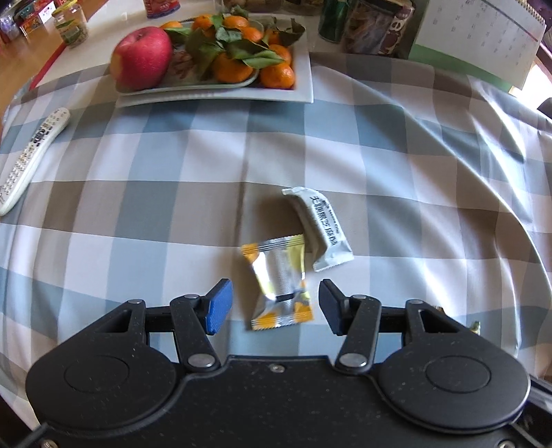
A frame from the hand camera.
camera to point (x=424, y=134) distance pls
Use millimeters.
Point (x=424, y=134) sits about 259mm away.

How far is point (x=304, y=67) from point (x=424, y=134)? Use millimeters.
168mm

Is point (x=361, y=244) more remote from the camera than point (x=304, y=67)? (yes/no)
No.

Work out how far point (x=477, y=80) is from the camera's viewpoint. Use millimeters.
I'd estimate 252mm.

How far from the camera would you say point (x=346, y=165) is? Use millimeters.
It's roughly 257mm from the lens.

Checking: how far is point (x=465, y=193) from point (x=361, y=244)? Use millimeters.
roughly 159mm

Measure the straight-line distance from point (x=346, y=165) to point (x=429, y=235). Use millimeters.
~118mm

